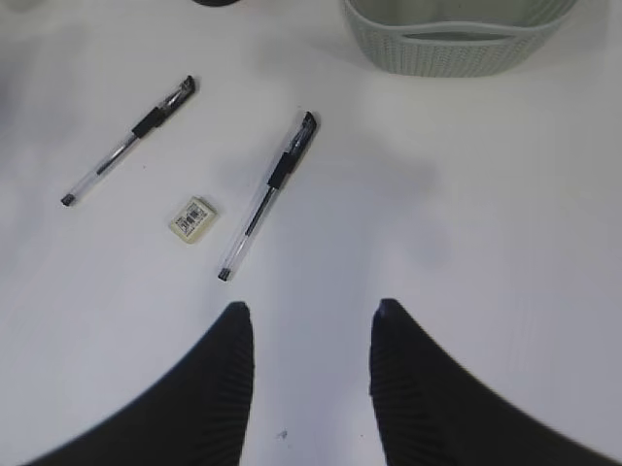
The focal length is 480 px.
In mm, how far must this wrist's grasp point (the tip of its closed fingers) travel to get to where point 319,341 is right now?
246

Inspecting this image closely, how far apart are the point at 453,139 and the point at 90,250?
1.002 feet

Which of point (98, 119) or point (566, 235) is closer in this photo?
point (566, 235)

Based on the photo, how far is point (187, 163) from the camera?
0.40m

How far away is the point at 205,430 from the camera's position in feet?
0.23

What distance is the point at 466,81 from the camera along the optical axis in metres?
0.38

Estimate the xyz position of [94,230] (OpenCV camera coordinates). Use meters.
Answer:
(-0.181, 0.014, 0.398)

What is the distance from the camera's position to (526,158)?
0.36m

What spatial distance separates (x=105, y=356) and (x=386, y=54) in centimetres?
31.3

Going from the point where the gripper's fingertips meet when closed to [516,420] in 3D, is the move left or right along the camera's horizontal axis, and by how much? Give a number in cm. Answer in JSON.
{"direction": "right", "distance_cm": 3.1}

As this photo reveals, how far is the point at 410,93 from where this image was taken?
381 millimetres

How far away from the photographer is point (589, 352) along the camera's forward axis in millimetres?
329

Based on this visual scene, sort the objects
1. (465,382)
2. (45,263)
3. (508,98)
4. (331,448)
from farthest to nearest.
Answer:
(45,263) → (508,98) → (331,448) → (465,382)

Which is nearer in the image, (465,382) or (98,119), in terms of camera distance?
(465,382)

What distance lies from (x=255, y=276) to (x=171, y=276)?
68 mm

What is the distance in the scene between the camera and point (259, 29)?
41.1cm

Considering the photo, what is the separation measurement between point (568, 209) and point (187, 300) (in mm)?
294

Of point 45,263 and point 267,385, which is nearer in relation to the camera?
point 267,385

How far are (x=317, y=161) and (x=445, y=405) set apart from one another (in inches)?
12.50

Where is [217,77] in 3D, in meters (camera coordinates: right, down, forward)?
(-0.081, -0.117, 0.408)

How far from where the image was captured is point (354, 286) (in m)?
0.36

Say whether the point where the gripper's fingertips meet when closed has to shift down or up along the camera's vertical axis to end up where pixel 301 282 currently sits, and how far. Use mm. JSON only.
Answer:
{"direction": "down", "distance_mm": 28}

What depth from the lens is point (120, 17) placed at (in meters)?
0.43

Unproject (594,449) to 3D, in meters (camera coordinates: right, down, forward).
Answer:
(0.187, 0.156, 0.318)

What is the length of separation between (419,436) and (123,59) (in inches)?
16.94

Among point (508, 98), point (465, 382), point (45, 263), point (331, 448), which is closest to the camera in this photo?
point (465, 382)

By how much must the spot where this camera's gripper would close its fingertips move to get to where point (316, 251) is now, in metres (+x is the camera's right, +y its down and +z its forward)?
(0.004, 0.004, 0.248)
